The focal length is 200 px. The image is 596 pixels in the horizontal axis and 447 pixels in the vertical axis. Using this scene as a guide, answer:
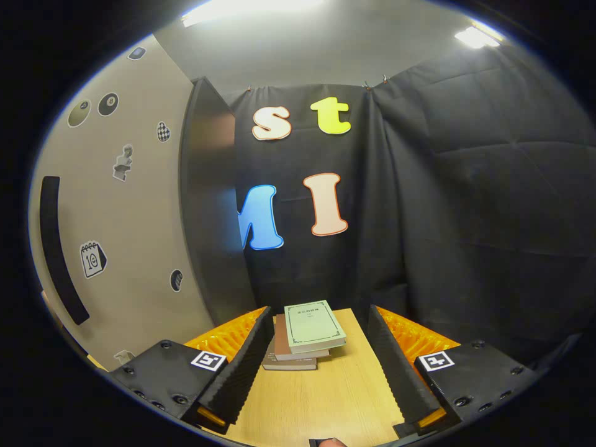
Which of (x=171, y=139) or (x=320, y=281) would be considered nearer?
(x=171, y=139)

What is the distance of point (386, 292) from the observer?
779 mm

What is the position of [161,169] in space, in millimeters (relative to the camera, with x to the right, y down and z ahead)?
(-253, -112, 289)

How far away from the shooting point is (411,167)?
630 mm

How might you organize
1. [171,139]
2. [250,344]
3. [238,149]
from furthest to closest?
[238,149] → [171,139] → [250,344]

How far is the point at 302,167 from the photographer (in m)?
0.849

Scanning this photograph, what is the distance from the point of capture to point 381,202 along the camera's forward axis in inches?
30.80

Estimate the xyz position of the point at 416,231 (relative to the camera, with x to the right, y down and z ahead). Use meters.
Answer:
(0.429, 0.033, 0.629)

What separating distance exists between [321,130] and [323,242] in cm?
60.1

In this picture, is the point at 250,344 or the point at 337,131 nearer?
the point at 250,344

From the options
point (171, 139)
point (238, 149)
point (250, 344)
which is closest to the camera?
point (250, 344)

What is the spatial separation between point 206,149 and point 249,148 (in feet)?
1.475

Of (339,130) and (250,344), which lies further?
(339,130)

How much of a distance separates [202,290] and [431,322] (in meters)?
0.780

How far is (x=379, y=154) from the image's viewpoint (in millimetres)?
785

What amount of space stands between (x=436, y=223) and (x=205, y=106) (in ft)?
2.636

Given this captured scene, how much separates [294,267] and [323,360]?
1.514 ft

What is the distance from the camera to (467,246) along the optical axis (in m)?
0.440

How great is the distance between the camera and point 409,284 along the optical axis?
2.233ft

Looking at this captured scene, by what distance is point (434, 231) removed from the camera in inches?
21.99

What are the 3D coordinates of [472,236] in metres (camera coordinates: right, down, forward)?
(0.514, 0.040, 0.423)

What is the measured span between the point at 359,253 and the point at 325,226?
0.675ft

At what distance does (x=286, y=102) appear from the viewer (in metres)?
0.857
